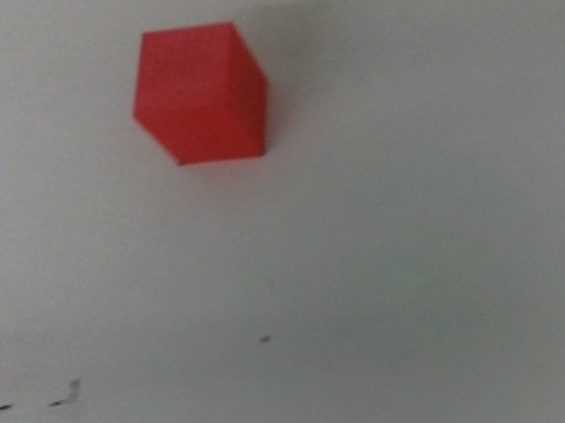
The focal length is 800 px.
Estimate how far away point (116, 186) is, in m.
0.448
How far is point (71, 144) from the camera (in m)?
0.461
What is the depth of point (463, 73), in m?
0.428
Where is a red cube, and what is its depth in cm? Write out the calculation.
Pixel: (202, 80)
Opposite edges: (193, 28), (207, 160)
Span in pixels = sqrt((207 - 193)^2 + (160 - 28)^2) = 133 px
Actual span ≈ 6.8 cm
Distance = focal length * actual span / span in pixels = 800 * 6.8 / 133 = 40.9 cm
